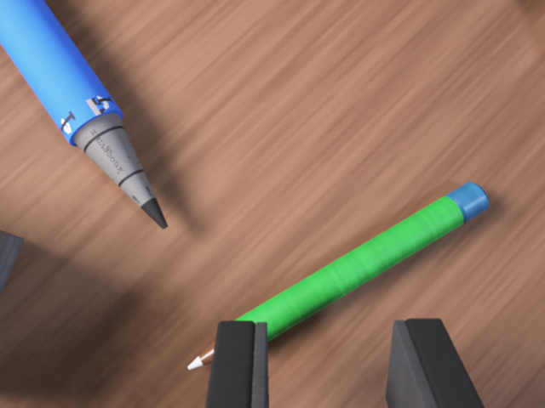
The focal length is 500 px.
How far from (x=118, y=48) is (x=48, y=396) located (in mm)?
90

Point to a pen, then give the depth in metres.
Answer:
(364,263), 0.121 metres

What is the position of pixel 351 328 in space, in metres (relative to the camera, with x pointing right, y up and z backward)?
(0.020, -0.032, -0.127)

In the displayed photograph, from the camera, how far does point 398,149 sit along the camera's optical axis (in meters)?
0.134

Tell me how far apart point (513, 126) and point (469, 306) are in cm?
5.0

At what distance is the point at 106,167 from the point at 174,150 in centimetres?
1.9

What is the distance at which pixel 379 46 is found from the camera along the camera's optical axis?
13.7 centimetres

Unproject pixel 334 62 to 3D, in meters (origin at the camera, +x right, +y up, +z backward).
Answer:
(0.017, 0.038, -0.135)

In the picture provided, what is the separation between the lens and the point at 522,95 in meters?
0.138

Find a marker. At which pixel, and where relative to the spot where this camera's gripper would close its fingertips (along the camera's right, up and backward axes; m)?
(74,96), offset (-0.057, 0.056, -0.016)

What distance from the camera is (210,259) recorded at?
127 millimetres

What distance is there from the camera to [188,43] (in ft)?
0.438

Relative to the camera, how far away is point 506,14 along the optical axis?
0.140 meters

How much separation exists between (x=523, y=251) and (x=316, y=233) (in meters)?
0.055

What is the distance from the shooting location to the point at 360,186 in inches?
5.19

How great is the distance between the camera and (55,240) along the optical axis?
0.412 feet
